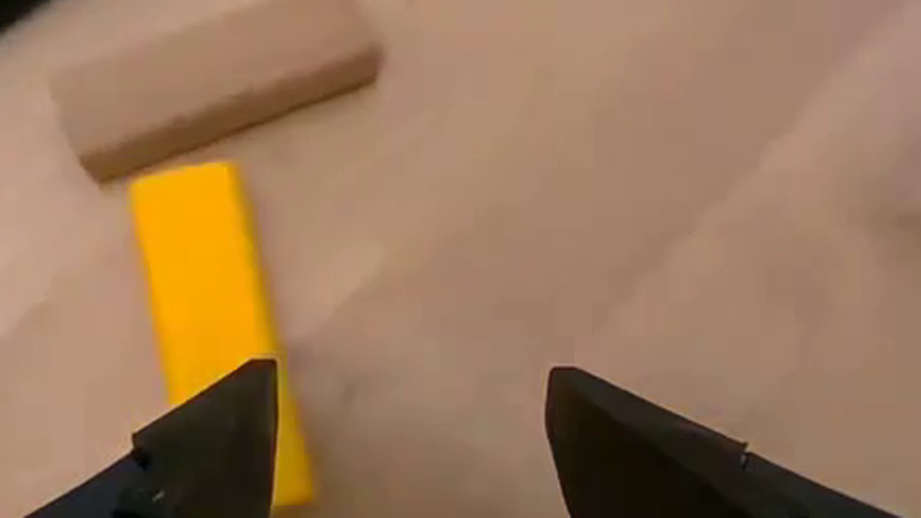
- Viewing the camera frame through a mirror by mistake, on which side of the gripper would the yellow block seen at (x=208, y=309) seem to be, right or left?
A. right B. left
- A.
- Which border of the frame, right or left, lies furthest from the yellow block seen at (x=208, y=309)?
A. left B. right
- B.
